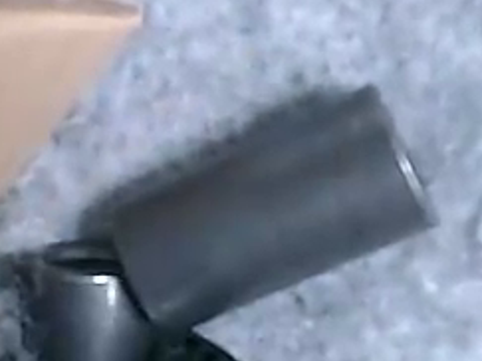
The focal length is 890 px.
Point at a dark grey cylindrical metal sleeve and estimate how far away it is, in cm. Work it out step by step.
Location: (320, 189)
Endpoints: (123, 271), (405, 154)
Apparent size = √((405 - 123)² + (271 - 154)²) = 305 px
True size ≈ 3.6 cm
Distance = focal length × true size / apparent size = 890 × 3.6 / 305 = 10.5 cm
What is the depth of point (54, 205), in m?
0.12
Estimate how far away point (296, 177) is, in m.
0.10
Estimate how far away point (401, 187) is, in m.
0.10
